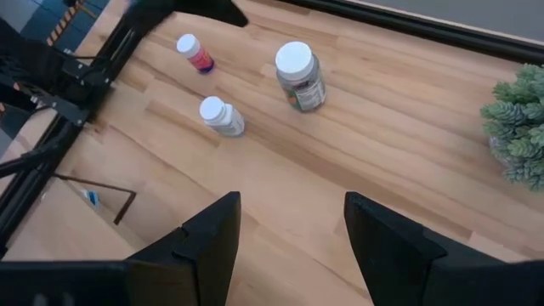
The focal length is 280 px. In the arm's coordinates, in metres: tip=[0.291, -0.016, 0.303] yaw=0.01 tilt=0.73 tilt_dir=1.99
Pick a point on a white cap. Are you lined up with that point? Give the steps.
White cap: at (293, 55)
Where the gripper would land if it went straight down: (351, 230)
Offset right in the image ≈ -0.050 m
Offset up in the image ≈ 0.222 m
Image right, in the arm's axes = (cos(yaw), sin(yaw)) = (cos(0.01), sin(0.01)) = (1.000, 0.010)
Image up, in the arm's axes = (-sin(yaw), cos(yaw)) = (-0.010, 1.000)
Move = offset right * image right + offset up * image up = -0.050 * (1.000, 0.010) + 0.222 * (-0.010, 1.000) = (-0.052, 0.222) m
Goal = tip + move = (0.291, -0.016) + (-0.052, 0.222) = (0.239, 0.206) m
Distance to move = sqrt((-0.052)^2 + 0.222^2) = 0.228 m
Lined up (within 0.02 m)? 0.228 >= 0.02, so no
